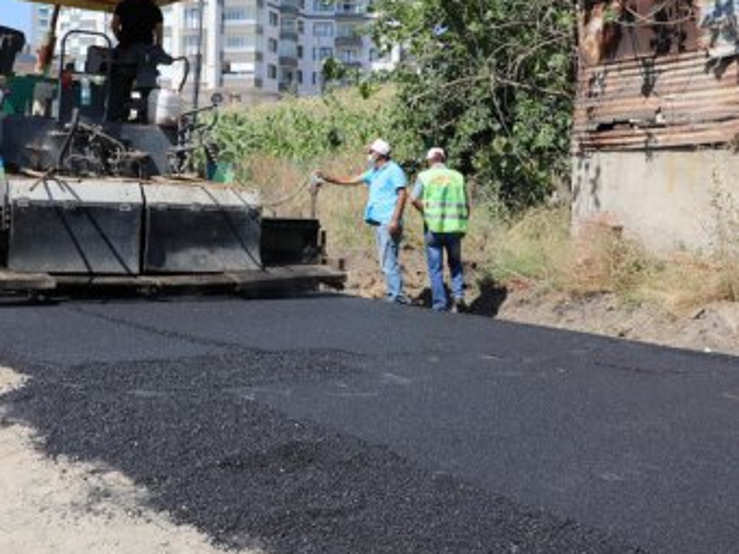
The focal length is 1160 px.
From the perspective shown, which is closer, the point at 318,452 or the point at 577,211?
the point at 318,452

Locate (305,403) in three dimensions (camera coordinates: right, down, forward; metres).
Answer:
(-0.28, 0.55, 5.12)

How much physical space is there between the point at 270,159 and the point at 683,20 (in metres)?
9.96

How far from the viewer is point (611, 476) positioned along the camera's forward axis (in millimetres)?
4141

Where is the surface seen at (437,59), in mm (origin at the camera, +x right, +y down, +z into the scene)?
(792, -2530, 13511)

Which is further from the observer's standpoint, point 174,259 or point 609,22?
point 609,22

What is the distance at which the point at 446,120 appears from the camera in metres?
13.9

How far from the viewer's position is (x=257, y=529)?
3.65m

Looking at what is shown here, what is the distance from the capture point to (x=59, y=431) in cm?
463

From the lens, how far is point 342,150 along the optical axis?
61.9 feet

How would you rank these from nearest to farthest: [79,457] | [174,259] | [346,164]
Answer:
[79,457]
[174,259]
[346,164]

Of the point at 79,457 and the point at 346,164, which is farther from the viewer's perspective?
the point at 346,164

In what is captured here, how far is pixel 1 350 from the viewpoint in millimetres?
6107

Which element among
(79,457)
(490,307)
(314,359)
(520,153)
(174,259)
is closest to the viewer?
(79,457)

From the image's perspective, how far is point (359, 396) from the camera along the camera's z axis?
5316mm

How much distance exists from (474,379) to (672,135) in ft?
17.9

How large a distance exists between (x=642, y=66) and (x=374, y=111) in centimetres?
873

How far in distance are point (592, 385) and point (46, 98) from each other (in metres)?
5.30

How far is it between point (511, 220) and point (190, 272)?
5.07 meters

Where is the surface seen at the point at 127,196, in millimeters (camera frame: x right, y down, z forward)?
(-1711, -567, 8087)

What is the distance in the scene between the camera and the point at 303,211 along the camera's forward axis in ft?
50.7

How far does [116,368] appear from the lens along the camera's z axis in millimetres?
5679

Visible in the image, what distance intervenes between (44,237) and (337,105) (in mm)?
12757
